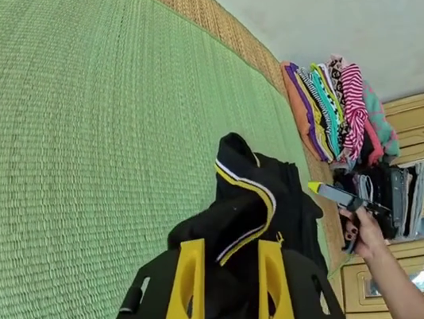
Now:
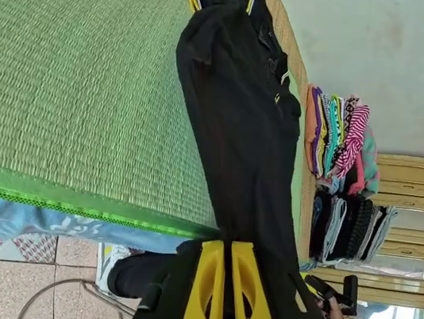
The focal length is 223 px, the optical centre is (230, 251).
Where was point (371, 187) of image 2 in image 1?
[391, 150]
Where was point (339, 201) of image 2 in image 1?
[362, 178]
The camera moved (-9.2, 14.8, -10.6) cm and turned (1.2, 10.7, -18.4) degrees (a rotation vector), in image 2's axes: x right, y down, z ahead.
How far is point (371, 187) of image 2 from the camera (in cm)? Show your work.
In image 1: (391, 150)
Lens distortion: too large to triangulate
Estimated depth: about 112.4 cm
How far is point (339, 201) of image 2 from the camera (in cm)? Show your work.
In image 1: (362, 178)
Lens distortion: too large to triangulate
Estimated depth: about 119.5 cm
